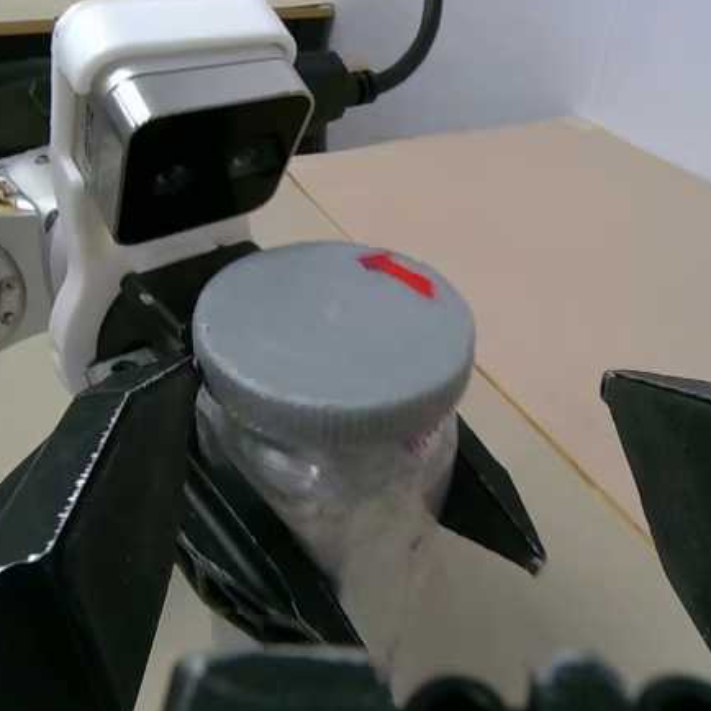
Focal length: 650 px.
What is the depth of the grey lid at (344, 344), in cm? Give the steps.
Actual span: about 4.5 cm
Endpoints: (194, 344), (472, 344)
Span in the image = 472 - 194 = 278 px
Depth = focal length * actual span / span in the image = 650 * 4.5 / 278 = 10.5 cm
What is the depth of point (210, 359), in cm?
10.0
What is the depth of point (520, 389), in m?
0.39
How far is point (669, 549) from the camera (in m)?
0.09
